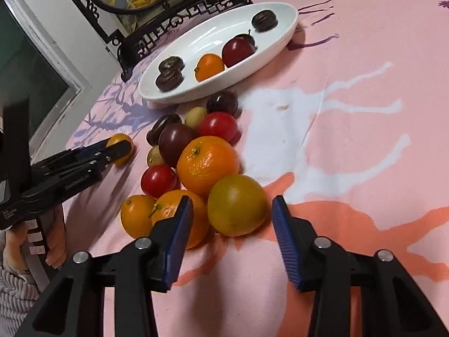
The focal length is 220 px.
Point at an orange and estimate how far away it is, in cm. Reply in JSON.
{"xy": [207, 158], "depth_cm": 14.5}
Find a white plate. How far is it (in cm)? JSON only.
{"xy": [207, 37], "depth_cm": 37.3}
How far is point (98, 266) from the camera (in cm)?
6.5
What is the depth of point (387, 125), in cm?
12.6
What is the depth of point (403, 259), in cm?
7.4
